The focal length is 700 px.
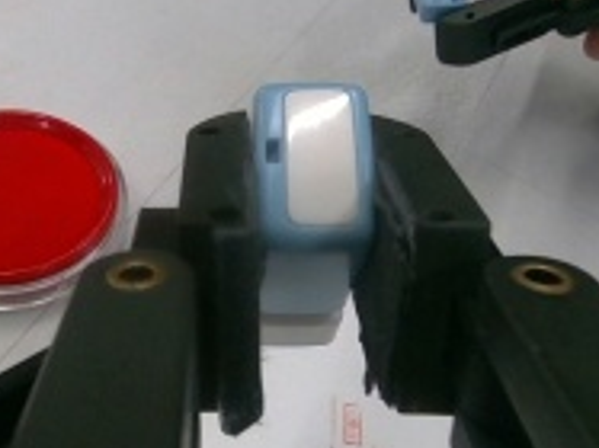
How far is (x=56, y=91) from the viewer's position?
0.282m

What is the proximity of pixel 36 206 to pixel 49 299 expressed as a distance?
0.032 meters

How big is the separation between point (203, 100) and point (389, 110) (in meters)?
0.086

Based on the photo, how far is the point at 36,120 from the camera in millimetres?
249

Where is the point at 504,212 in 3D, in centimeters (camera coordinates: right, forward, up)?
(8.5, 29.7, 0.5)

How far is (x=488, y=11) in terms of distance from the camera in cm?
24.6

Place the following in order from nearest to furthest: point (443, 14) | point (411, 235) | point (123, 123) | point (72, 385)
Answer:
point (72, 385)
point (411, 235)
point (443, 14)
point (123, 123)

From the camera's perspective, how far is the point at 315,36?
347mm

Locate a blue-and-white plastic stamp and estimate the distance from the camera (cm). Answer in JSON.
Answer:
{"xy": [312, 177], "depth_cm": 9.9}

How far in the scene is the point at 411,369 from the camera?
91mm

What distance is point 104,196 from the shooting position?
0.236 m

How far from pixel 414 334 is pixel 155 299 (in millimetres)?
34

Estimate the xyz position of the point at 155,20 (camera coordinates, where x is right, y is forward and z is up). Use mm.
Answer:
(-69, 327, 96)

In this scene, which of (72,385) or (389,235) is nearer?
(72,385)

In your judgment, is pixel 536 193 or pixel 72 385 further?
pixel 536 193

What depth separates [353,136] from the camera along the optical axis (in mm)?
101

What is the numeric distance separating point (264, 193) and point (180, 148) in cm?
18.7

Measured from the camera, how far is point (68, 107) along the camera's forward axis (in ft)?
0.912
